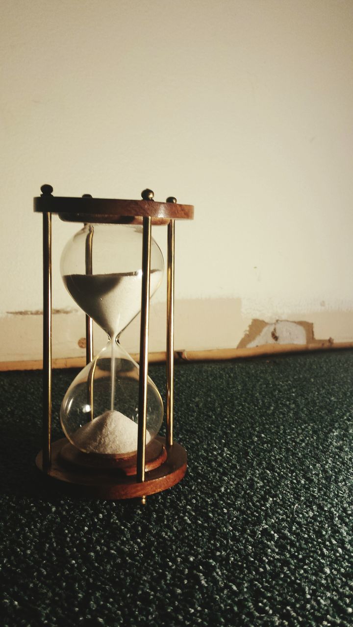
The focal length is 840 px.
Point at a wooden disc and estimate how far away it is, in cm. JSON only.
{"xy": [112, 209], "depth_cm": 42.3}
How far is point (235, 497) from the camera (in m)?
0.452
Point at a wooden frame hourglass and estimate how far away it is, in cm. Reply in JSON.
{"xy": [112, 373], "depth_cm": 47.3}
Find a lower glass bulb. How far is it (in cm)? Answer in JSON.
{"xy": [109, 405], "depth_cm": 48.1}
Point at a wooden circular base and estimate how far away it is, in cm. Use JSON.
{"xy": [115, 474], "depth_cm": 45.3}
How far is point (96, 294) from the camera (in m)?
0.438
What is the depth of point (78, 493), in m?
0.449
